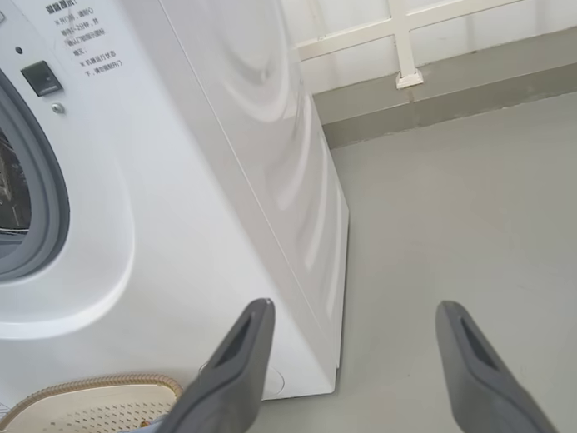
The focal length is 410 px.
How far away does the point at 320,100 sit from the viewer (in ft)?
3.86

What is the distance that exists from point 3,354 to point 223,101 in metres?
0.43

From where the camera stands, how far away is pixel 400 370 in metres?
0.52

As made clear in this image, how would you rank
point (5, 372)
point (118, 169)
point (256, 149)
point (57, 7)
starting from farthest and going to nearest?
point (5, 372) > point (256, 149) > point (118, 169) > point (57, 7)

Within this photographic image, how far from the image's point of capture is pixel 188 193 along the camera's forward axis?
346 millimetres

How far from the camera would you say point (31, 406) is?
0.55 meters

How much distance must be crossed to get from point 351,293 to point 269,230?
0.30m

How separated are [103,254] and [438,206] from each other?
1.880 feet

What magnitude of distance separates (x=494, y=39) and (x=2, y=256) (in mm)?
1196

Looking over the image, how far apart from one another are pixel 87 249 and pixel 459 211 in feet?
1.93

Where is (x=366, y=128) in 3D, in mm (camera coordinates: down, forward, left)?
(-222, 1043, -199)

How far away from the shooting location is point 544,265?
0.56 metres

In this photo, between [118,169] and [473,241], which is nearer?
[118,169]

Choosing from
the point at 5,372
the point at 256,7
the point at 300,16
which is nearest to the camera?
the point at 256,7

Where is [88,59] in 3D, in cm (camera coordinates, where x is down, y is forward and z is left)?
(-10.2, 29.3, 12.9)

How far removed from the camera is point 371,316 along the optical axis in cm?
61.2

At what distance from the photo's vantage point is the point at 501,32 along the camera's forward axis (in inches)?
42.76

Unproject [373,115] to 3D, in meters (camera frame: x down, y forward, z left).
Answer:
(-0.251, 1.024, -0.212)

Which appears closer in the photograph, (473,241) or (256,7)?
(256,7)

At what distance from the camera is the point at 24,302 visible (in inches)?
19.52

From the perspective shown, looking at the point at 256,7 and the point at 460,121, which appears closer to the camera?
the point at 256,7

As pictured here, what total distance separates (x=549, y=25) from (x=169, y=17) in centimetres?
113.1

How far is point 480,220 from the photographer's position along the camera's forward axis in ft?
2.25
